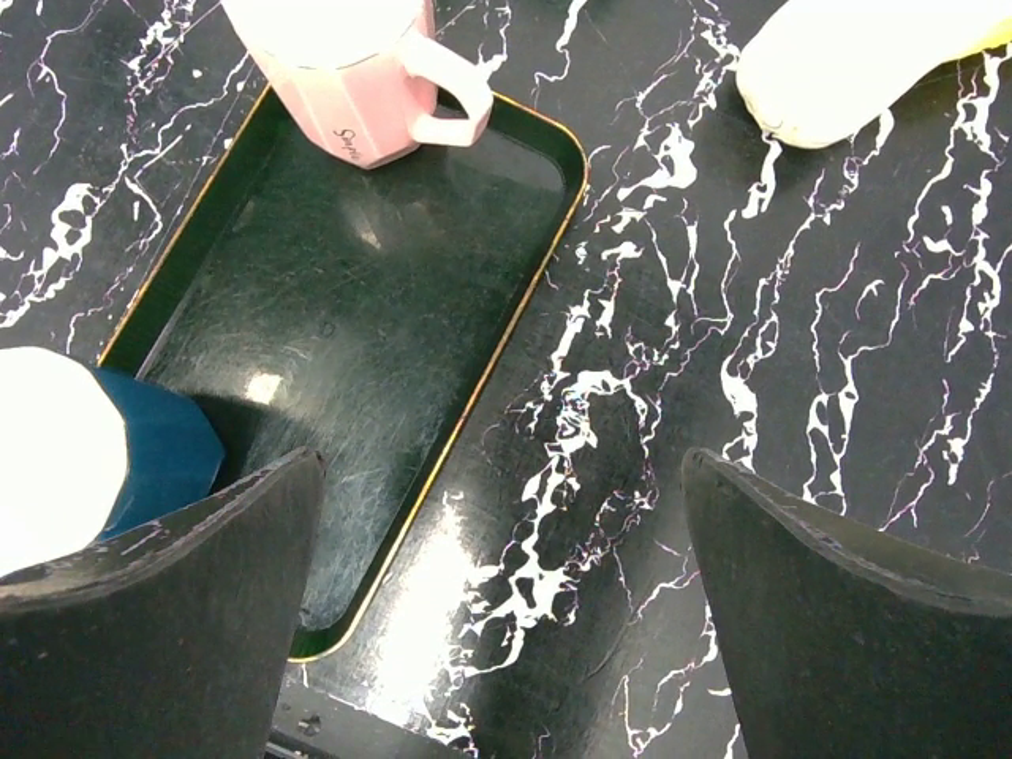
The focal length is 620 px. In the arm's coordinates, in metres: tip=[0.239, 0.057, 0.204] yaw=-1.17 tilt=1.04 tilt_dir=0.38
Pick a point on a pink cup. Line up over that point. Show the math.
Pink cup: at (356, 70)
Going straight down, the gripper lands at: (501, 482)
Offset right in the image: about -0.057 m
Offset up in the image: about 0.160 m
Image right, in the arm's axes = (cos(yaw), sin(yaw)) = (cos(-1.17), sin(-1.17)) = (0.390, -0.921)
Image up, in the arm's axes = (-sin(yaw), cos(yaw)) = (0.921, 0.390)
Move = offset right * image right + offset up * image up = -0.057 * (0.390, -0.921) + 0.160 * (0.921, 0.390) = (0.125, 0.115) m
New position = tip + move = (0.239, 0.057) + (0.125, 0.115) = (0.364, 0.172) m
Distance to move = sqrt(0.125^2 + 0.115^2) = 0.170 m
Already lined up (within 0.02 m)? 0.170 >= 0.02, so no
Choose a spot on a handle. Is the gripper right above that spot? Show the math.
Handle: at (430, 62)
Going straight down, the gripper lands at: (501, 482)
Offset right in the image: about -0.028 m
Offset up in the image: about 0.168 m
Image right, in the arm's axes = (cos(yaw), sin(yaw)) = (cos(-1.17), sin(-1.17)) = (0.390, -0.921)
Image up, in the arm's axes = (-sin(yaw), cos(yaw)) = (0.921, 0.390)
Move = offset right * image right + offset up * image up = -0.028 * (0.390, -0.921) + 0.168 * (0.921, 0.390) = (0.144, 0.091) m
New position = tip + move = (0.239, 0.057) + (0.144, 0.091) = (0.383, 0.148) m
Distance to move = sqrt(0.144^2 + 0.091^2) = 0.170 m
Lined up (within 0.02 m)? 0.170 >= 0.02, so no
